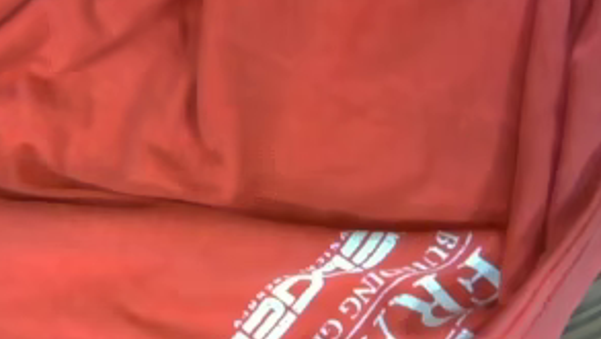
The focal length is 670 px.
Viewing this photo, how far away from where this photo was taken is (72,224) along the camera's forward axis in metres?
0.26

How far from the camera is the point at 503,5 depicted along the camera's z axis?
0.26 m

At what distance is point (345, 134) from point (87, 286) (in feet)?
0.40

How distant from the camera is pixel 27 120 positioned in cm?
26.3

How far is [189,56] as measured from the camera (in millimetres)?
263

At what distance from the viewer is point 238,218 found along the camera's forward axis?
0.864 ft

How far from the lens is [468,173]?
0.26 m

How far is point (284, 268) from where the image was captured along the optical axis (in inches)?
10.36

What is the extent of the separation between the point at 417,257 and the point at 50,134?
0.504 feet

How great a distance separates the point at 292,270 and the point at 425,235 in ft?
0.17

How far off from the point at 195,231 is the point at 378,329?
7.9 centimetres

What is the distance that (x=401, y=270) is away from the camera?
26.3cm

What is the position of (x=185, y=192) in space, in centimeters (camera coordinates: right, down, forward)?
(-4.6, 0.9, 26.3)

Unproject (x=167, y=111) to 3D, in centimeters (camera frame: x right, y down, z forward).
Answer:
(-5.4, -2.3, 26.4)

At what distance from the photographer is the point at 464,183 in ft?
0.86

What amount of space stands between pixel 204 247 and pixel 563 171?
0.14m

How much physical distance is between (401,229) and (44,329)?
0.15 metres

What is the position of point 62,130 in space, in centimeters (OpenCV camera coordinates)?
(-9.8, -1.6, 26.3)
